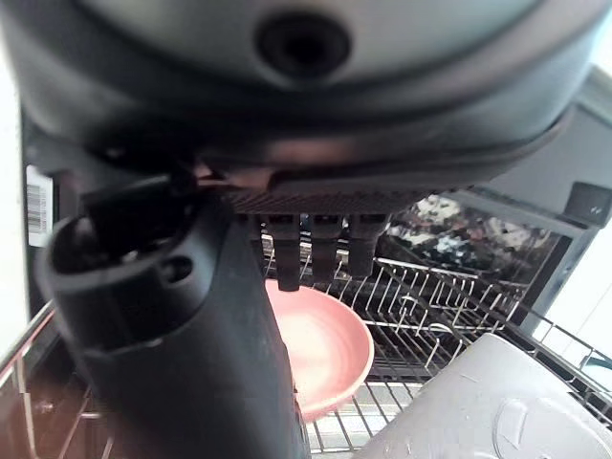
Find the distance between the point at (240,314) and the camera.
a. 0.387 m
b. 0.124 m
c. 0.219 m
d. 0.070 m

d

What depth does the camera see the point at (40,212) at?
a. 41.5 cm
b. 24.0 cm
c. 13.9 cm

b

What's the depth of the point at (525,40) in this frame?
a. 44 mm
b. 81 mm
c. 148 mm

a

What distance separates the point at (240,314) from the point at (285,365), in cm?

3.0 cm.

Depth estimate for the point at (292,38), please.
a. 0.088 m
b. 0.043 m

b

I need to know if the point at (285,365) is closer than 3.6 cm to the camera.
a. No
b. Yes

a

